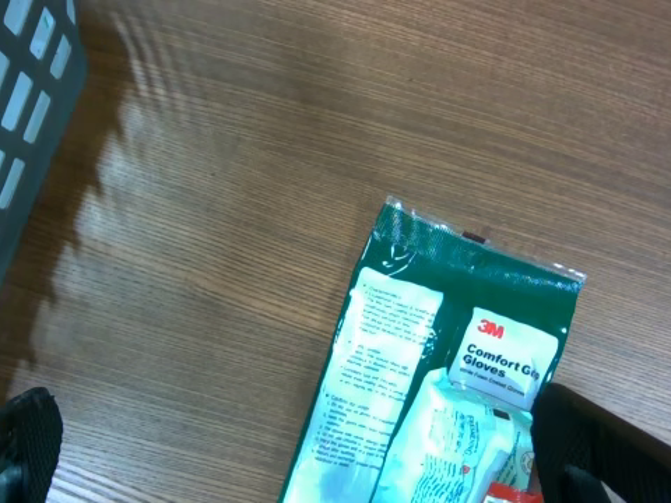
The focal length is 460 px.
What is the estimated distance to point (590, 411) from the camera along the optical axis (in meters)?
0.08

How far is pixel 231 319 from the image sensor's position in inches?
10.83

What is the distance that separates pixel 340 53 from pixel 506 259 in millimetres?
168

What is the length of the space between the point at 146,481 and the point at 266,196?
18.8 centimetres

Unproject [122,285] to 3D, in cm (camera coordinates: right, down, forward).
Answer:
(-13.1, 2.1, 26.8)

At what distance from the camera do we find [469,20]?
0.30m

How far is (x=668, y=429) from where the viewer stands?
0.30 m

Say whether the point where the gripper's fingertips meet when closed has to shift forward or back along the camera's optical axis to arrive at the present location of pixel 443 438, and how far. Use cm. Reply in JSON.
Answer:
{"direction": "forward", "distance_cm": 14.4}

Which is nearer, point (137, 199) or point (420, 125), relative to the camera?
point (137, 199)

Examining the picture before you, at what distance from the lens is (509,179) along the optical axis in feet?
0.99

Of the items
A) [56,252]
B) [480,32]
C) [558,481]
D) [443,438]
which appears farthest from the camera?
[480,32]

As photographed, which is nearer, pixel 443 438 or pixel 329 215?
pixel 443 438

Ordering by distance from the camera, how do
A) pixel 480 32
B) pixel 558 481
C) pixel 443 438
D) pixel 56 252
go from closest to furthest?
pixel 558 481
pixel 443 438
pixel 56 252
pixel 480 32

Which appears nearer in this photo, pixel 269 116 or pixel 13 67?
pixel 13 67

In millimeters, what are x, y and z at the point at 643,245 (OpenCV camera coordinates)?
(200, -4, 310)

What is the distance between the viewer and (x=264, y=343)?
277 mm

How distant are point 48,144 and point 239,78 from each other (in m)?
0.12

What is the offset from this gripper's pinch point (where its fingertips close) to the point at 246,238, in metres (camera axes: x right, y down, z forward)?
(-0.047, -0.042, 0.184)

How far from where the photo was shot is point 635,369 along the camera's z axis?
0.30m

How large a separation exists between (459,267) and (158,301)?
0.19 m

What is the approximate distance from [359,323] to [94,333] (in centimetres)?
16.1

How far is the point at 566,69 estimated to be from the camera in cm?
31.1

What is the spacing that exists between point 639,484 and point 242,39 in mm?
294

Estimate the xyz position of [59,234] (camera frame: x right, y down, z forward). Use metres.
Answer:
(-0.170, -0.011, 0.265)

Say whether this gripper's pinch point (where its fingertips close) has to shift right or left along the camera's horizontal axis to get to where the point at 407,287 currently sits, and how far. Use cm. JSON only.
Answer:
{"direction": "right", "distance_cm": 5.2}

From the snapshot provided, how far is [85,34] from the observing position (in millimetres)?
274

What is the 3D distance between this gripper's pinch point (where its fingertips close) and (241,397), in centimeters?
19.3
